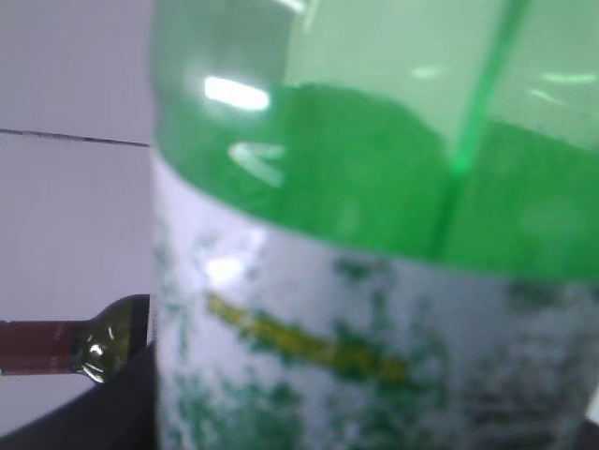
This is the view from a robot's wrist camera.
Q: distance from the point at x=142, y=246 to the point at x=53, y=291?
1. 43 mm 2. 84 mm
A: 2
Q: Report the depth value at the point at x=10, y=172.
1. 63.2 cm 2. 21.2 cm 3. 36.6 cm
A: 3
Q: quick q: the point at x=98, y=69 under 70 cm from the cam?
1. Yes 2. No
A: 1
